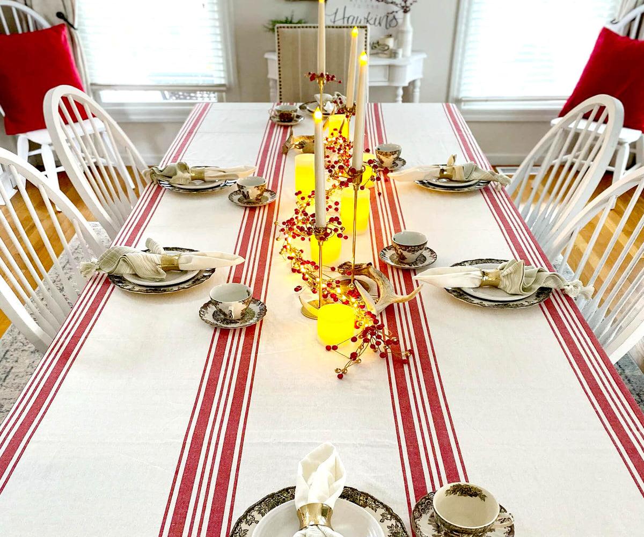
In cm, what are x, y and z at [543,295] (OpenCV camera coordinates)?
(43, 5, 117)

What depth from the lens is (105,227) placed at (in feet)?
5.66

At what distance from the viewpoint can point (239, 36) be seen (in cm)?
344

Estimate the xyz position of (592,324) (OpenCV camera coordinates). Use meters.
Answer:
(0.65, 0.13, 1.43)

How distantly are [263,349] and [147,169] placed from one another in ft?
3.11

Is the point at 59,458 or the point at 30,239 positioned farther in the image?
the point at 30,239

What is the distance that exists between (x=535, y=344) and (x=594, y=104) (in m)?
1.04

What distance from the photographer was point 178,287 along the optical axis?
120 centimetres

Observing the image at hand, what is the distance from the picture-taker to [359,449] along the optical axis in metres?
0.85

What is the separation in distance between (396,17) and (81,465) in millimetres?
3107

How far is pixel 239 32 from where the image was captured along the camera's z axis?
343 centimetres

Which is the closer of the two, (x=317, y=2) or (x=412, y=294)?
(x=412, y=294)

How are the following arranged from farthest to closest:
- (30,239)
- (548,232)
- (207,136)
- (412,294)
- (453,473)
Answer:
1. (30,239)
2. (207,136)
3. (548,232)
4. (412,294)
5. (453,473)

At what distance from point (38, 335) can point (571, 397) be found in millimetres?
1025

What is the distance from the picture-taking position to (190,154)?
6.27 ft

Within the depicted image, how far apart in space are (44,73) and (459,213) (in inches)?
101

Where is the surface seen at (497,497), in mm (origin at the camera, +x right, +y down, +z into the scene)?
(230, 300, 782)

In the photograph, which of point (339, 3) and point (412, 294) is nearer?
point (412, 294)

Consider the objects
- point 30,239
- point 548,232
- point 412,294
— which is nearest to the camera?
point 412,294

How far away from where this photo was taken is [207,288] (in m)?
1.22

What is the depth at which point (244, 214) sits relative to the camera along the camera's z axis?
153 centimetres

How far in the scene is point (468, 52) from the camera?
3.51 m

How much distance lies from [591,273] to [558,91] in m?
1.53
